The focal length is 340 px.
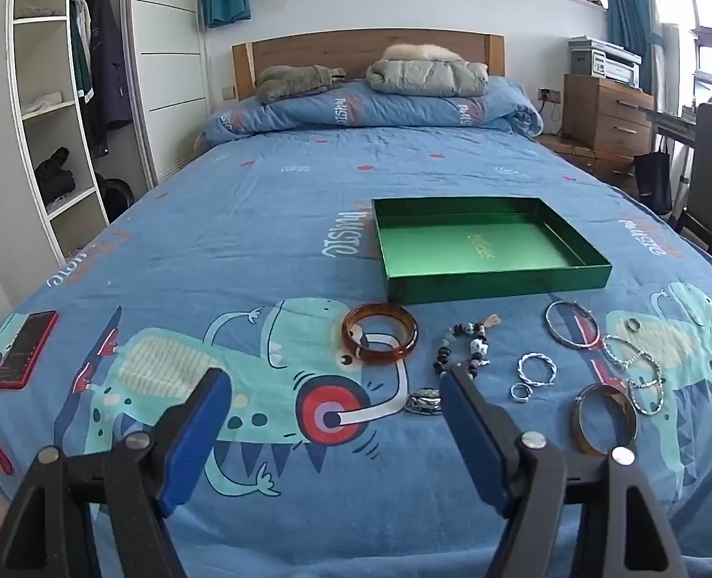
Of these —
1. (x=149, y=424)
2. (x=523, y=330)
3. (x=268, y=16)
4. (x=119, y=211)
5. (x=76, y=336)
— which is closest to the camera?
(x=149, y=424)

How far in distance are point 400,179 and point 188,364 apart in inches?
22.90

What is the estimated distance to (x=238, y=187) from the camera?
74.9 centimetres

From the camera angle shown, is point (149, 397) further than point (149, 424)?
Yes

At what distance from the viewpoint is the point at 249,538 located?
0.627ft

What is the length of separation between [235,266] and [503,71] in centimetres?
193.7

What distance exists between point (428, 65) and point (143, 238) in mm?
1362

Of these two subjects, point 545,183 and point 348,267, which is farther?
point 545,183

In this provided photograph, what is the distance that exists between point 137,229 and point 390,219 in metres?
0.53

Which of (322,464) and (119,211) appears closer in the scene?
(322,464)

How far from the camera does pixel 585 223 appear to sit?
20.79 inches

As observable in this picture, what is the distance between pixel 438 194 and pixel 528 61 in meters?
1.75

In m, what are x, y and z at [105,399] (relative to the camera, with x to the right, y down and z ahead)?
(-0.250, 0.115, 0.263)

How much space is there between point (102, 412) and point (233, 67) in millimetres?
2086

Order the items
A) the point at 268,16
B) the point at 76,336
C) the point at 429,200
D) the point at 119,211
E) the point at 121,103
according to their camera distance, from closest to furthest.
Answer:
the point at 76,336
the point at 429,200
the point at 121,103
the point at 119,211
the point at 268,16

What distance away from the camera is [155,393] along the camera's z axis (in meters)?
0.28

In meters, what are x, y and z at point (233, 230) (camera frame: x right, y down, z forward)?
(-0.207, -0.098, 0.546)

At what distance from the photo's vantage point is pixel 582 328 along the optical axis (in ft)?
1.03

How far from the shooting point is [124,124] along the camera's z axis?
1148mm

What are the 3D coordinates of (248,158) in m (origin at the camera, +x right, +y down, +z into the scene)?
(-0.340, -0.418, 0.998)

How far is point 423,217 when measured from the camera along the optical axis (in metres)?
0.53

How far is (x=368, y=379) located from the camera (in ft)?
0.98

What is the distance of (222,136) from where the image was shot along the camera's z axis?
1.34m
